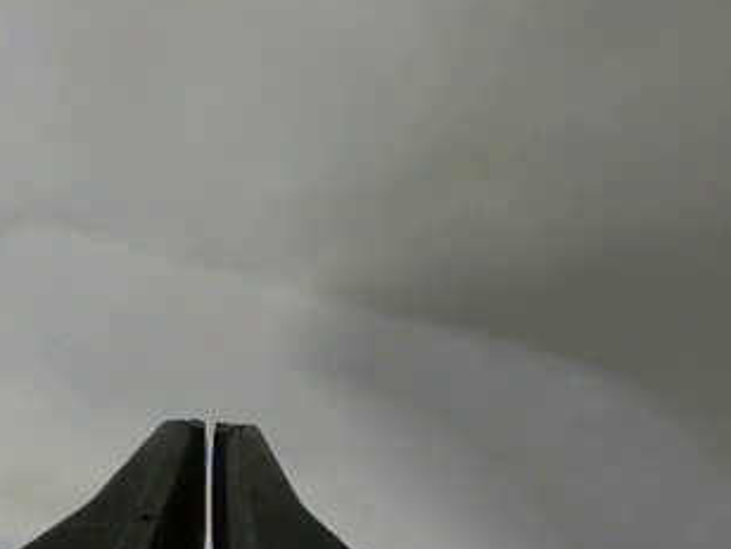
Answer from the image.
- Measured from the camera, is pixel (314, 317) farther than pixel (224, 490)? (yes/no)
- Yes.
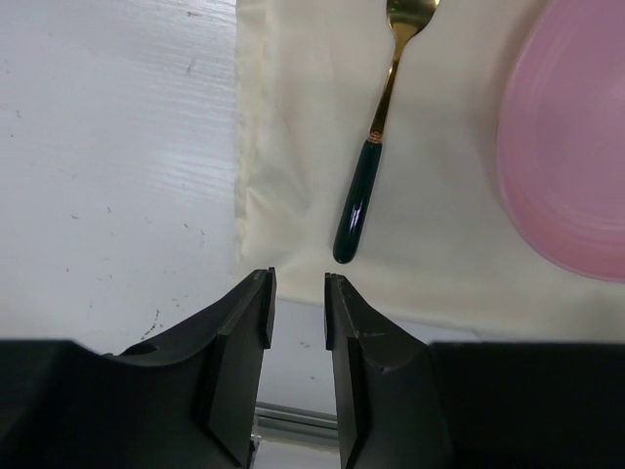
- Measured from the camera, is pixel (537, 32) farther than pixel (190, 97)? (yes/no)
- No.
